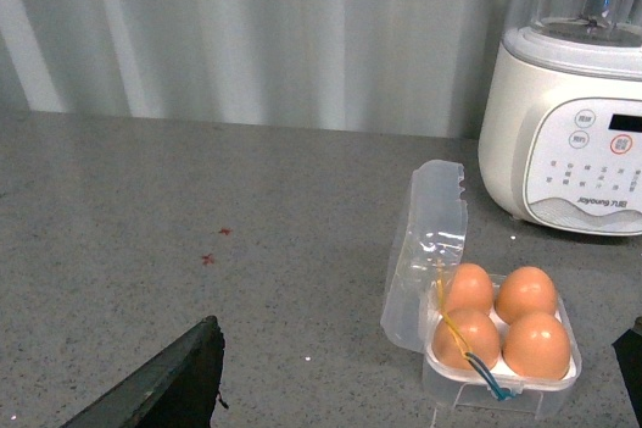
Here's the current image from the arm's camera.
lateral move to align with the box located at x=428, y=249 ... 1.7 centimetres to the right
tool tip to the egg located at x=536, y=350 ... 21.1 centimetres
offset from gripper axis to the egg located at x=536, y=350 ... 8.6 centimetres to the right and 13.5 centimetres down
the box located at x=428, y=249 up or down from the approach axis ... down
